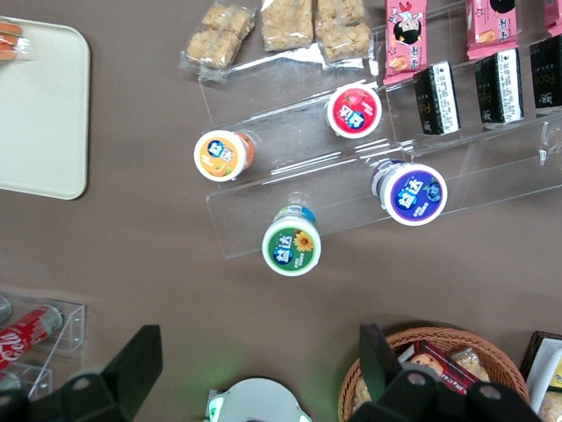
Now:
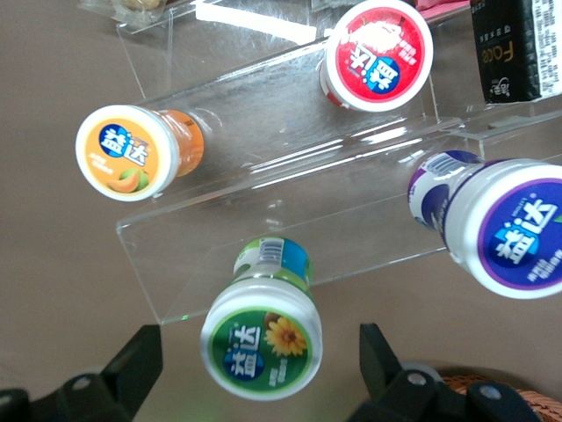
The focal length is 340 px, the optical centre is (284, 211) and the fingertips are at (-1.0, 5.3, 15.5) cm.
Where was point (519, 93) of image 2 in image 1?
[434, 130]
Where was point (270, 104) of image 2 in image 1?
[295, 130]
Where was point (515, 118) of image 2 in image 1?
[434, 143]
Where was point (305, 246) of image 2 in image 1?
[313, 212]
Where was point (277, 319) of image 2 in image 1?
[300, 232]
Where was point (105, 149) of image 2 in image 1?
[210, 153]
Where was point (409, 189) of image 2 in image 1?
[371, 180]
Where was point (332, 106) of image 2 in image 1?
[332, 133]
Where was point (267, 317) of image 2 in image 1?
[295, 231]
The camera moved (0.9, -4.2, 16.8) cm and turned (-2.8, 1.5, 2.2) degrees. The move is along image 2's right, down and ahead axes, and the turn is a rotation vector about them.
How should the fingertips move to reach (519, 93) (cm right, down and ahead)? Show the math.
In image 1: (434, 130)
Lens distortion: small
Corrected for the turn = (434, 130) rotated by (2.8, -1.5, -2.2) degrees = (422, 108)
Parallax in x = 422 - 519 = -97 px
Pixels from centre = 422 - 284 = 138 px
Depth = (focal length * move right - pixels from centre * move ahead) / parallax = (340 * 0.9 - 138 * 16.8) / (-97) = (306 - 2318.4) / (-97) = -2012.4 / (-97) = 20.7 cm
Right of the camera ~ 14.5 cm
Down from the camera ~ -7.3 cm
Offset = (right, down, depth) - fingertips = (14.5, -7.3, 20.7) - (-1.0, 5.3, 15.5) = (15.5, -12.6, 5.2) cm
Would the fingertips close on that exact spot? no
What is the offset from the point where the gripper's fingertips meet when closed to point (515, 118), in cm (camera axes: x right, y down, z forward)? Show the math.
In image 1: (434, 143)
Lens distortion: small
Corrected for the turn = (434, 143) rotated by (2.8, -1.5, -2.2) degrees = (422, 121)
Parallax in x = 422 - 515 = -93 px
Pixels from centre = 422 - 284 = 138 px
Depth = (focal length * move right - pixels from centre * move ahead) / parallax = (340 * 0.9 - 138 * 16.8) / (-93) = (306 - 2318.4) / (-93) = -2012.4 / (-93) = 21.6 cm
Right of the camera ~ 14.8 cm
Down from the camera ~ -6.0 cm
Offset = (right, down, depth) - fingertips = (14.8, -6.0, 21.6) - (-1.0, 5.3, 15.5) = (15.8, -11.3, 6.1) cm
Would the fingertips close on that exact spot? no
